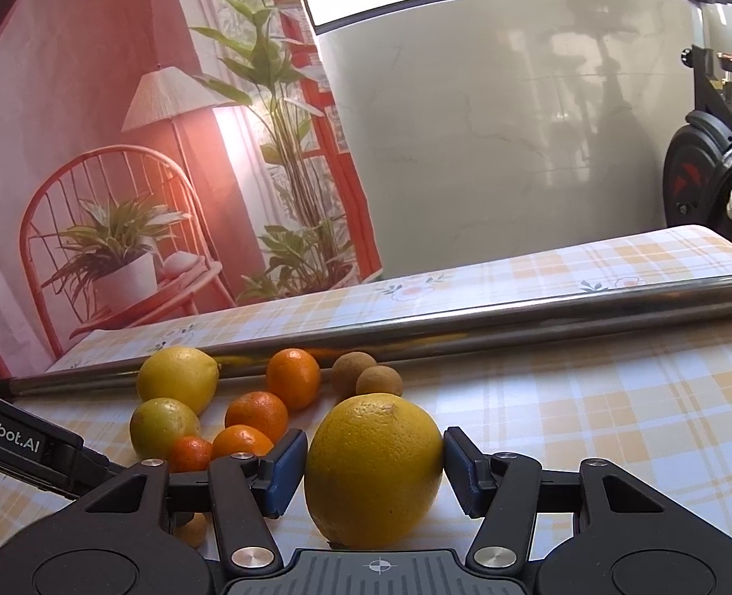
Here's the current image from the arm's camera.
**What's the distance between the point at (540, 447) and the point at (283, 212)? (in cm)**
roughly 93.7 centimeters

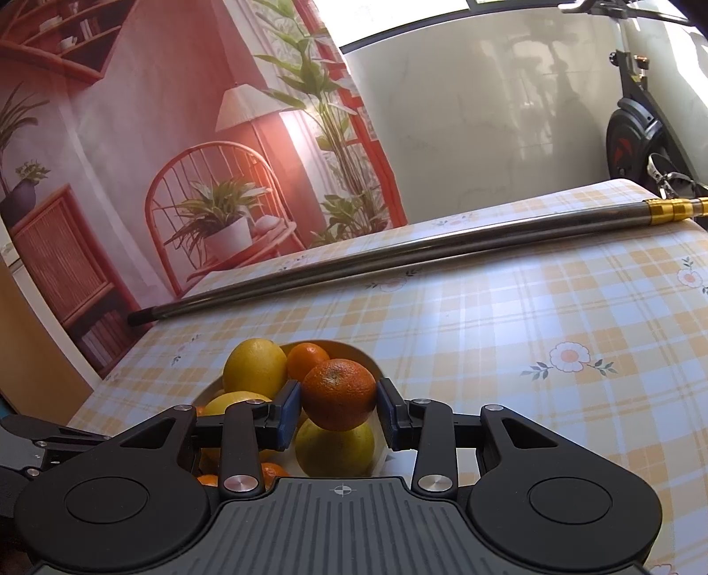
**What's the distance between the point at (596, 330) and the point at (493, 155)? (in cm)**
roughly 126.8 centimeters

